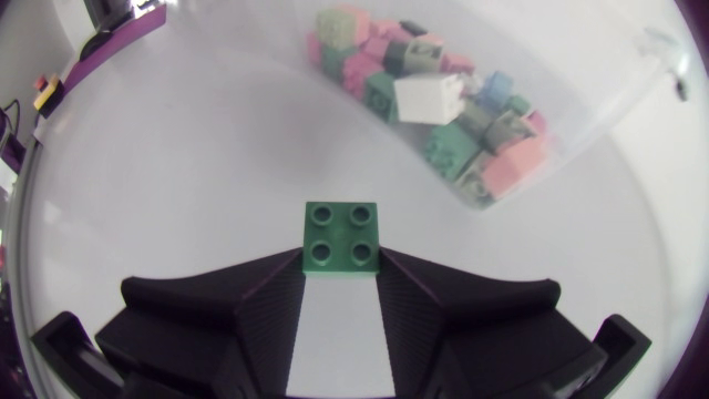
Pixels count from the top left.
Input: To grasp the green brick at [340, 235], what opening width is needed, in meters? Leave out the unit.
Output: 0.030
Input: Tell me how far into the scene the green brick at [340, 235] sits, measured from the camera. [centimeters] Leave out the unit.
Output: 10.1
